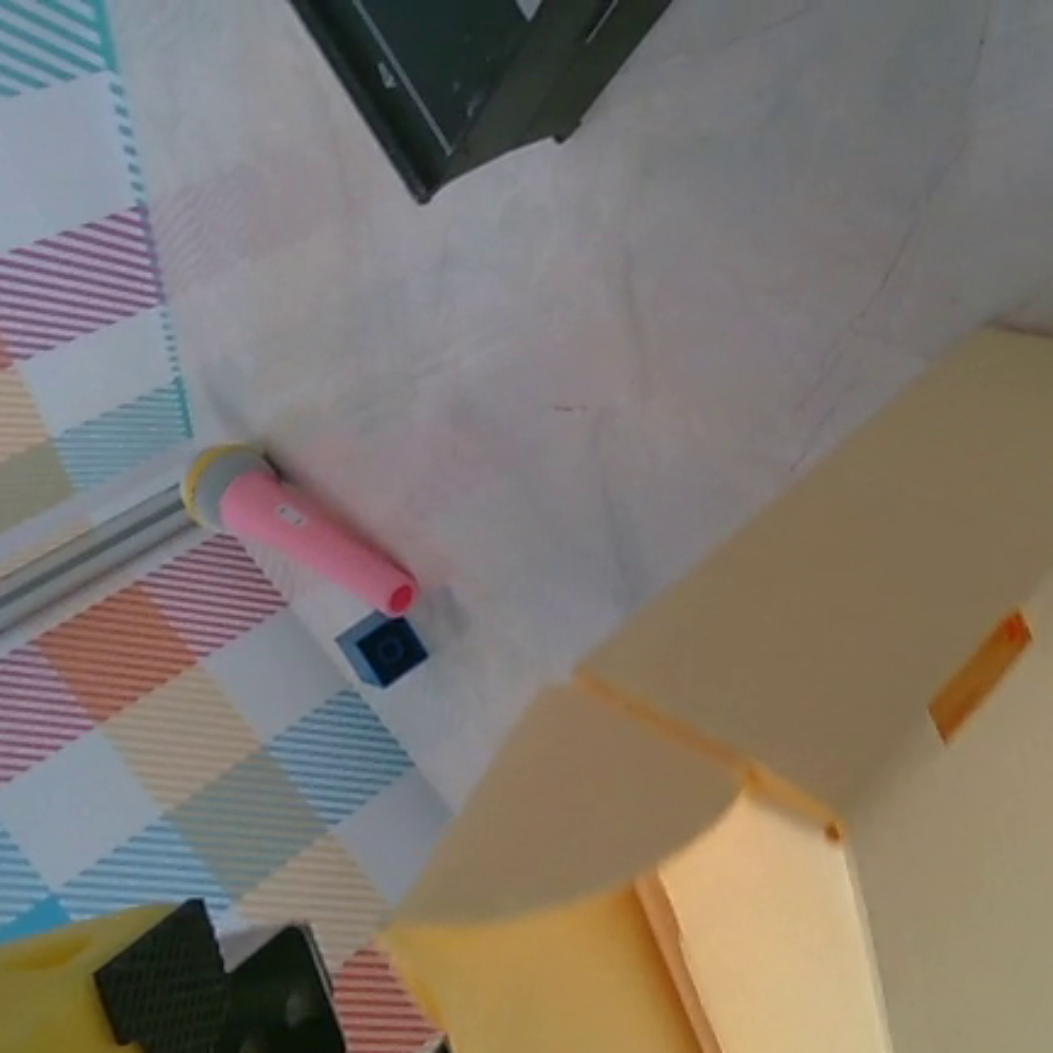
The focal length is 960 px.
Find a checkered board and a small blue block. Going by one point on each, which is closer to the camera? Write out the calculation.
Checkered board: at (171, 747), depth ~ 74.5 cm
Small blue block: at (380, 645), depth ~ 52.5 cm
Comparison: 52.5 < 74.5
Closer to the camera: small blue block
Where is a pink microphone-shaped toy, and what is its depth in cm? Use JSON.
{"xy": [234, 497], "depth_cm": 52.4}
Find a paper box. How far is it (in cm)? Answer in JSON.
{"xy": [764, 888], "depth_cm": 11.4}
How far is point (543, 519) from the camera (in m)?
0.340
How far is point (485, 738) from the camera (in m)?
0.558
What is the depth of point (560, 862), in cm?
10.0
